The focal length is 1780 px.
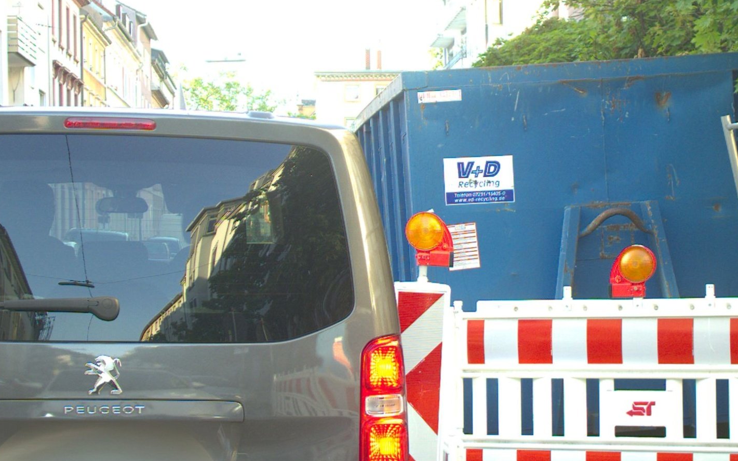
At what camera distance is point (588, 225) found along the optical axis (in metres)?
11.2

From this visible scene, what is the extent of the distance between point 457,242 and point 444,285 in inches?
12.2

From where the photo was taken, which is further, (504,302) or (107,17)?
(107,17)

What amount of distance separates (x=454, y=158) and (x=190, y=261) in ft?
20.9

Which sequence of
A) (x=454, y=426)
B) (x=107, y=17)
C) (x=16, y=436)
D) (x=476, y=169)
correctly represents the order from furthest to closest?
1. (x=107, y=17)
2. (x=476, y=169)
3. (x=454, y=426)
4. (x=16, y=436)

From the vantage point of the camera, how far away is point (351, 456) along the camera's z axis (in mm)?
5114

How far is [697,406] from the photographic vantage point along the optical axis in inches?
452

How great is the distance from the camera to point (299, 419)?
504cm

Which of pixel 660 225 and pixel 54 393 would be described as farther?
pixel 660 225

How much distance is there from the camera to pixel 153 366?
500 cm

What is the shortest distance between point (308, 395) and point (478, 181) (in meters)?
6.39

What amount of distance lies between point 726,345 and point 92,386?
213 inches

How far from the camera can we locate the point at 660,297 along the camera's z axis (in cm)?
1141

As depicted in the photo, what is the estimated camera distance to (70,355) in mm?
4983

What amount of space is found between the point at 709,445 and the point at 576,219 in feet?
5.45

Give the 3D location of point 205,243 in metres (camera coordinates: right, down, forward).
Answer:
(-0.47, 0.04, 5.07)

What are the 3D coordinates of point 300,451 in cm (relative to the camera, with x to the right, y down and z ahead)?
(-19, 62, 504)

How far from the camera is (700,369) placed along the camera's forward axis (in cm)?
969

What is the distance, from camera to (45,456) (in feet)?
16.2

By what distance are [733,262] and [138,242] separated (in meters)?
7.07

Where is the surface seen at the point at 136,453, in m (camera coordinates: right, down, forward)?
(-0.65, 0.62, 5.01)

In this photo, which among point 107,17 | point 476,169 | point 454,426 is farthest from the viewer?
point 107,17
